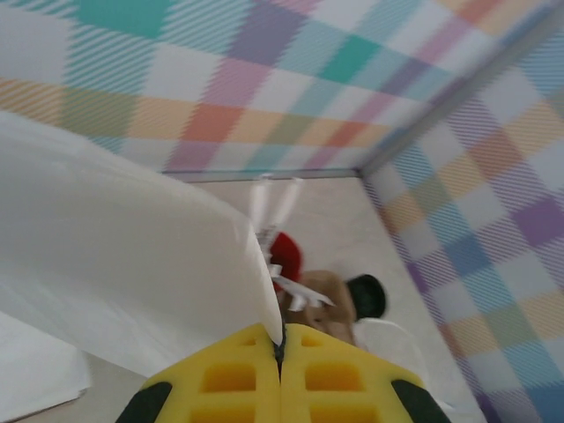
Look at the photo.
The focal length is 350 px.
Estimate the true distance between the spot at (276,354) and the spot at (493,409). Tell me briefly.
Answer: The 3D distance between the spot at (276,354) and the spot at (493,409) comes to 101.5 cm.
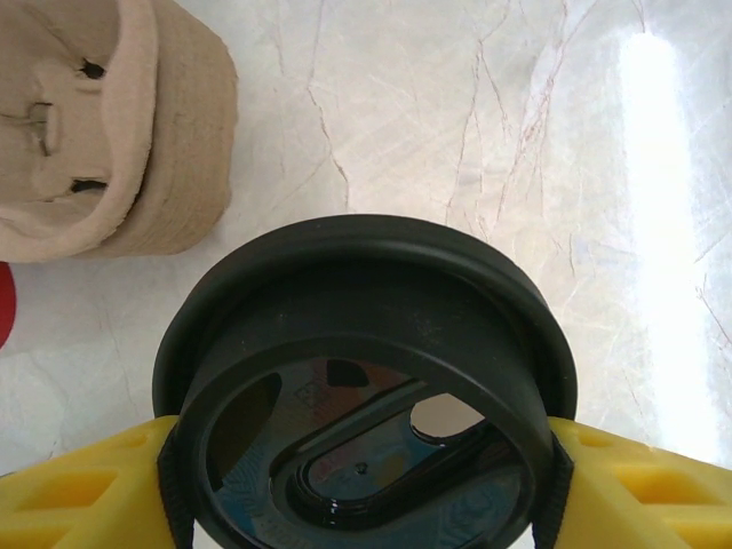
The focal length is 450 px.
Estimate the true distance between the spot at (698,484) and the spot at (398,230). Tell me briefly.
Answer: The 3D distance between the spot at (698,484) and the spot at (398,230) comes to 5.9 cm.
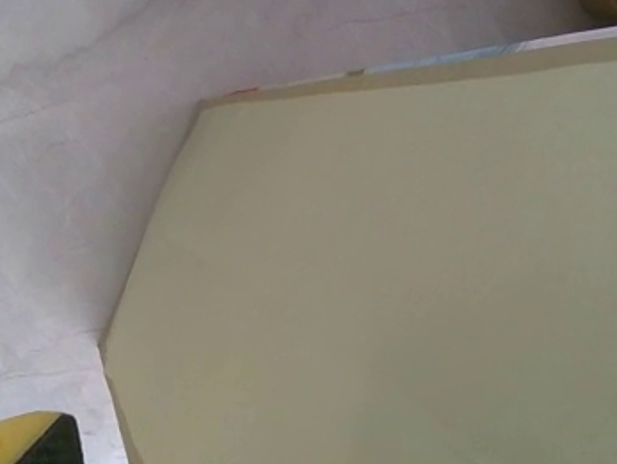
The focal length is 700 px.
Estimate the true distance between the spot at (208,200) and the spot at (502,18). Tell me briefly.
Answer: The 3D distance between the spot at (208,200) and the spot at (502,18) comes to 20.0 cm.
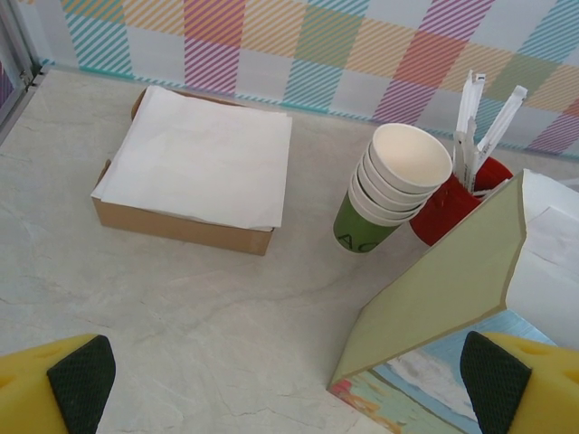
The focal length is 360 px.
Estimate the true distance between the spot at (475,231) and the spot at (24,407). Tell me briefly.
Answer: The 3D distance between the spot at (475,231) and the spot at (24,407) comes to 25.5 cm.
